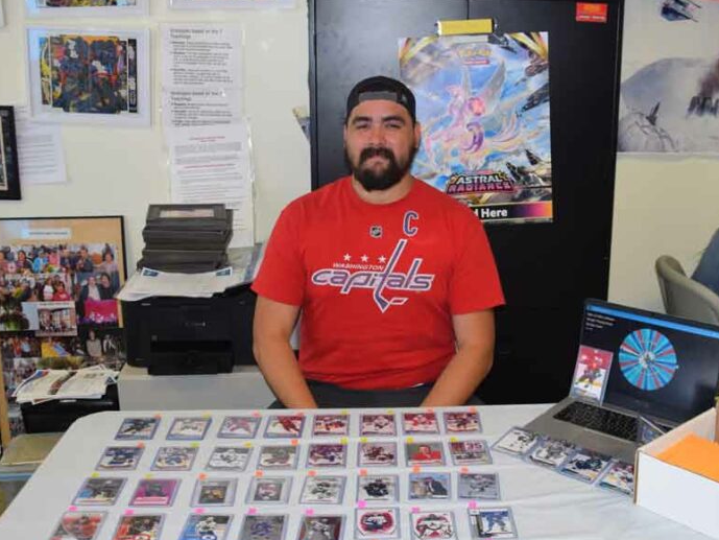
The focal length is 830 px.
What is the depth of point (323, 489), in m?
1.45
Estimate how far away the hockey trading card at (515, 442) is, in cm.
161.5
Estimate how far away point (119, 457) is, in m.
1.55
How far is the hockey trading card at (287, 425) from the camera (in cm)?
167.8
